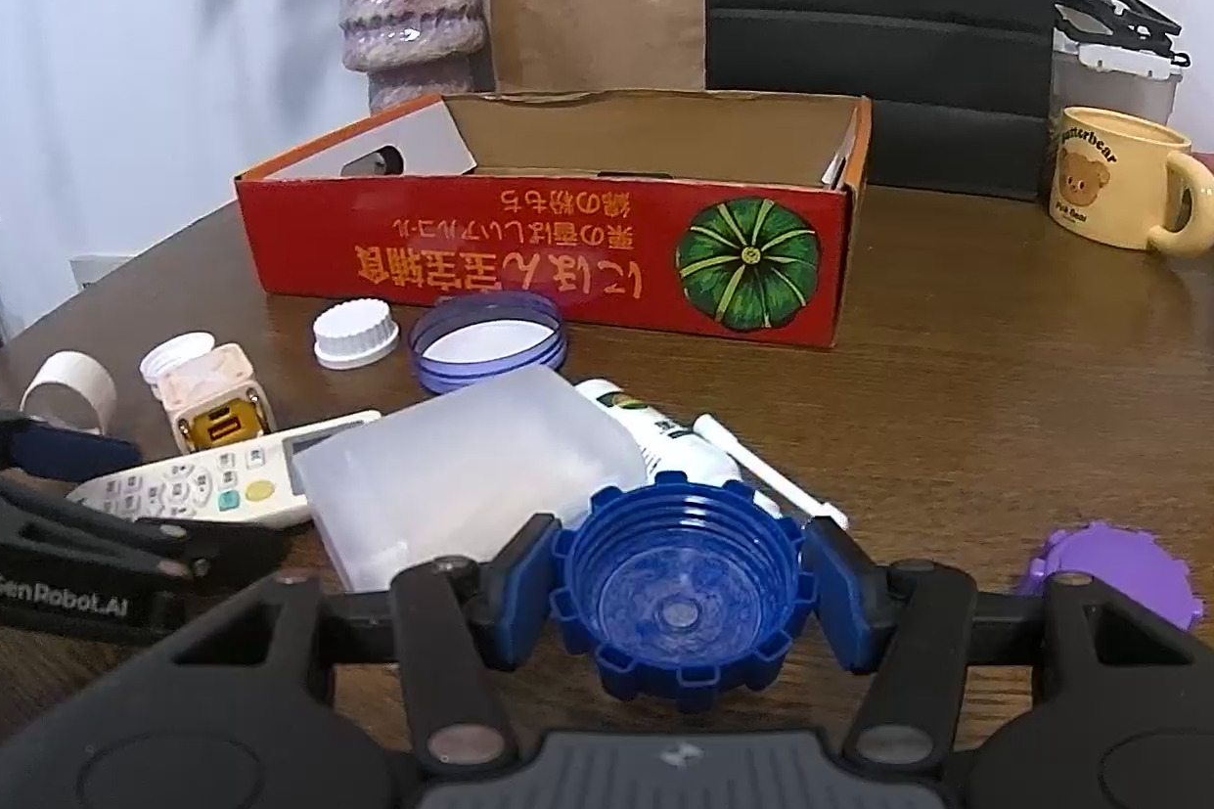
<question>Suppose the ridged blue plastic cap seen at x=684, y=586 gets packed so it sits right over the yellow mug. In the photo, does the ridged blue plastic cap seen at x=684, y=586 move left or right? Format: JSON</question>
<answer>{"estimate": "right"}</answer>
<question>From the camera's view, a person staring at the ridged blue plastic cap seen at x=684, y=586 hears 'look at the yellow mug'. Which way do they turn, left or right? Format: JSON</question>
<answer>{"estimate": "right"}</answer>
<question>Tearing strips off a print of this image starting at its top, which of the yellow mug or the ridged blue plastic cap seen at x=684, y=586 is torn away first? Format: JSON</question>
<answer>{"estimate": "the yellow mug"}</answer>
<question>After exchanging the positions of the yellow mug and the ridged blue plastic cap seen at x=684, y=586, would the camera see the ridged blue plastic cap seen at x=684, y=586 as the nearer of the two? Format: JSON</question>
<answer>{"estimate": "no"}</answer>
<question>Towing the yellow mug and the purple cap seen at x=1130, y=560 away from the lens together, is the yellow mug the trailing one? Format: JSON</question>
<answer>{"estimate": "no"}</answer>
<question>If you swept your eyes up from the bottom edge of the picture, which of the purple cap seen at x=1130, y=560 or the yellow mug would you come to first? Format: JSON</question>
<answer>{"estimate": "the purple cap"}</answer>
